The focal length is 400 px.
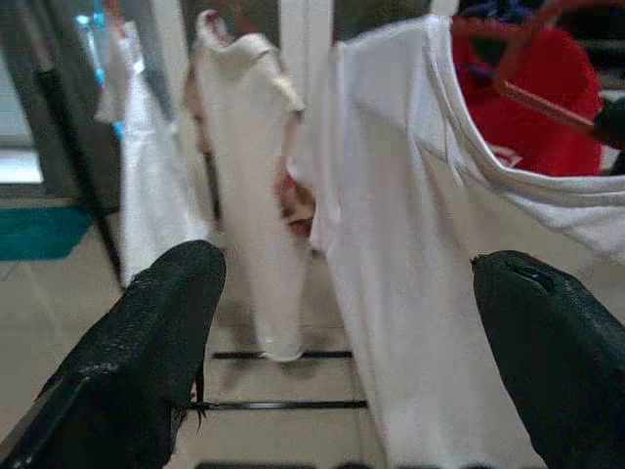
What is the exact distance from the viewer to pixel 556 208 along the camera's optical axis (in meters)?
0.264

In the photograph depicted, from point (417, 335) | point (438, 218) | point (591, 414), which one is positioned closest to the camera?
point (591, 414)

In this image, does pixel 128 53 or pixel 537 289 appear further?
pixel 128 53

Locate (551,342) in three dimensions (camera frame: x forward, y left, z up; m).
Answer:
(0.071, -0.042, -0.019)

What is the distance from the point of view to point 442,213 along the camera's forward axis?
14.12 inches

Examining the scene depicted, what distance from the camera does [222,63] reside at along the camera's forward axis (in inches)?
19.92

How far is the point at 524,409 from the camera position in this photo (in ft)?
0.258

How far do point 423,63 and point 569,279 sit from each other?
0.278 meters

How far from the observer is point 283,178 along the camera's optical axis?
1.718 ft

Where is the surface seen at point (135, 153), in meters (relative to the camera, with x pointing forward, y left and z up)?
(0.448, 0.209, 0.092)

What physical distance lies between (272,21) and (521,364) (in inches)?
41.10

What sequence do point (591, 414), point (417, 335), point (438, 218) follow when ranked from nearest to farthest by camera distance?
point (591, 414), point (438, 218), point (417, 335)

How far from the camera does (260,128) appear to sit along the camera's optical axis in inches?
20.52

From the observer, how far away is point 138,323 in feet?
0.210

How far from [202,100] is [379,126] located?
337 millimetres

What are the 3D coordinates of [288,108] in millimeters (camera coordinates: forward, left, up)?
(472, 36, 150)

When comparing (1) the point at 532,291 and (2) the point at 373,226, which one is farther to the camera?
(2) the point at 373,226

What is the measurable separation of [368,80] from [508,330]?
31.0 cm

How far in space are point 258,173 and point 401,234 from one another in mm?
250

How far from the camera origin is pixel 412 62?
0.316 m

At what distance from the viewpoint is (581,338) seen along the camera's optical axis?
65 mm

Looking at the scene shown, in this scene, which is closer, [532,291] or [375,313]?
[532,291]

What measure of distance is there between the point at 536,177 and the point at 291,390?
829mm
